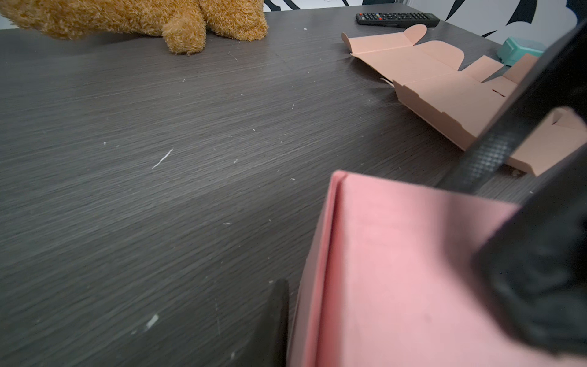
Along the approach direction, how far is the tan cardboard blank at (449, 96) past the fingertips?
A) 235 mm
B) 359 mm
A
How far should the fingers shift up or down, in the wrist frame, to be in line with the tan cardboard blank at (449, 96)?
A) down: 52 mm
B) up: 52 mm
B
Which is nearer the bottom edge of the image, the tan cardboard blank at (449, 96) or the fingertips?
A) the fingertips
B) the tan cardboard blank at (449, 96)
A
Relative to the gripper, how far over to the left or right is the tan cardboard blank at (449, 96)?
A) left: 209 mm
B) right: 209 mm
B
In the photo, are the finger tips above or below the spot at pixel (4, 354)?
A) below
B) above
B
